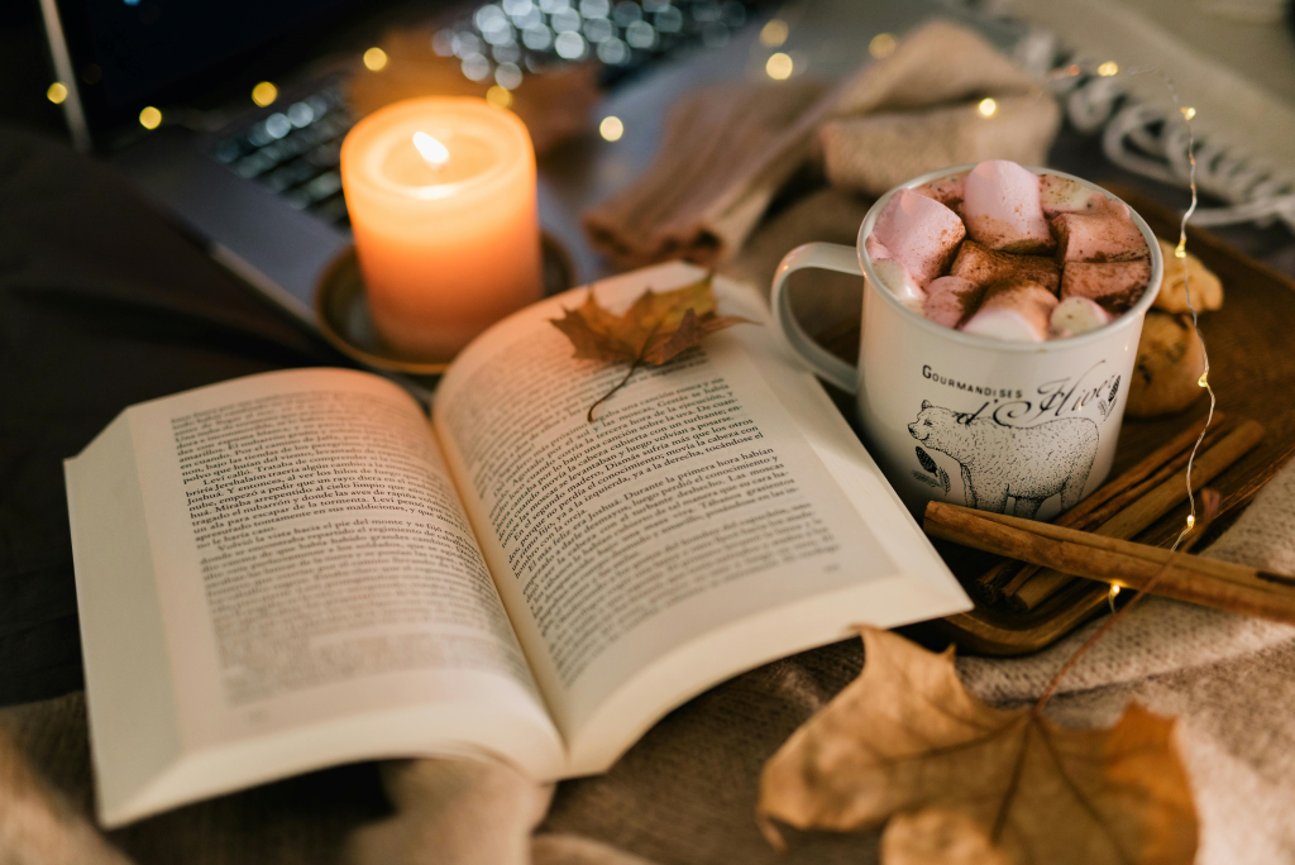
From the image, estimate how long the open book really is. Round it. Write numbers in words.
twenty-three centimetres
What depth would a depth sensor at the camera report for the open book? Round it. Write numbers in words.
thirty-five centimetres
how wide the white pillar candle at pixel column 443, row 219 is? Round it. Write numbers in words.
seven centimetres
